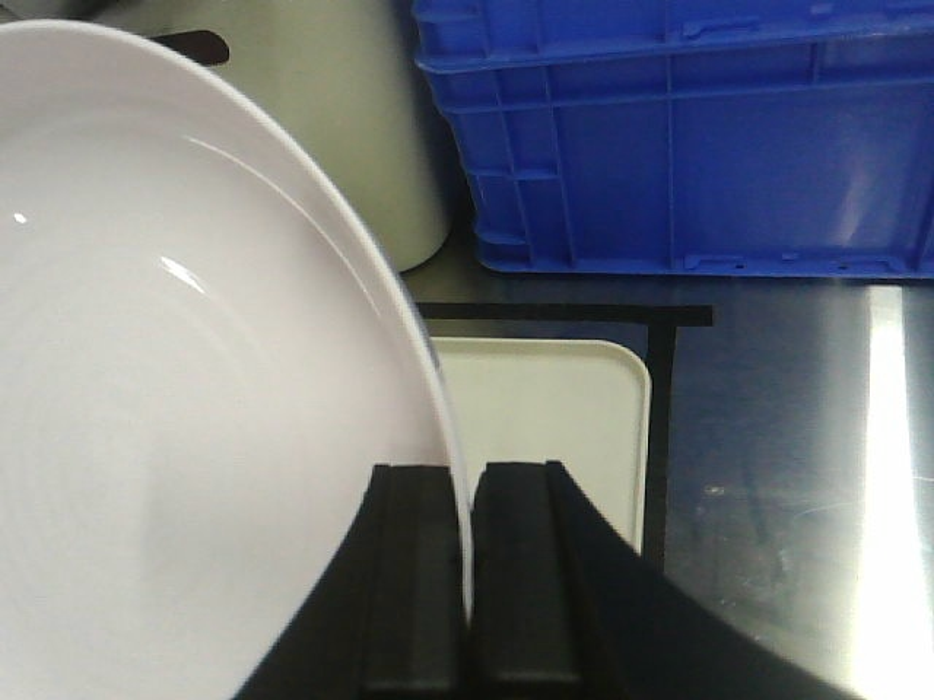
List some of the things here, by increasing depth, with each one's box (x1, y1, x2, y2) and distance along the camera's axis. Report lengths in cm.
1. blue plastic crate: [416, 0, 934, 277], 42.3 cm
2. beige tray: [433, 337, 649, 548], 42.6 cm

